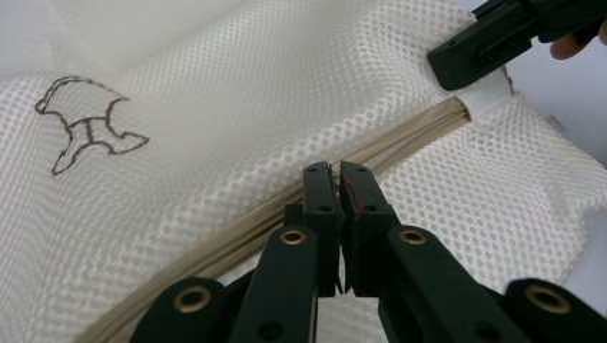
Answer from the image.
Check whether the distance from the camera to the tan zipper near <236, 229> exceeds 4.6 centimetres. Reply YES or NO. YES
Give me the range from the camera to the point at <518, 313>. Answer in centimetres. A rough figure will do. Approximately 5 centimetres.
Find the distance between the point at <352, 246> and the camera. Answer in centimetres. A rough figure will do. About 8 centimetres.
what depth is the point at <527, 46> at
Answer in centimetres. A rough figure will do. The camera is 14 centimetres from the point at <527, 46>.
How far back from the lens is the point at <182, 257>? Answer in centimetres. A rough figure will do. Somewhere near 9 centimetres.
What is the true 3D distance from the point at <352, 246> to the tan zipper near <236, 229>? Answer in centimetres. A rough figure will do. roughly 4 centimetres
Depth of the point at <378, 17> from the viewer? Answer in centimetres. A rough figure will do. It's roughly 16 centimetres from the lens.
Range to the point at <75, 302>? Answer in centimetres. A rough figure will do. 9 centimetres.
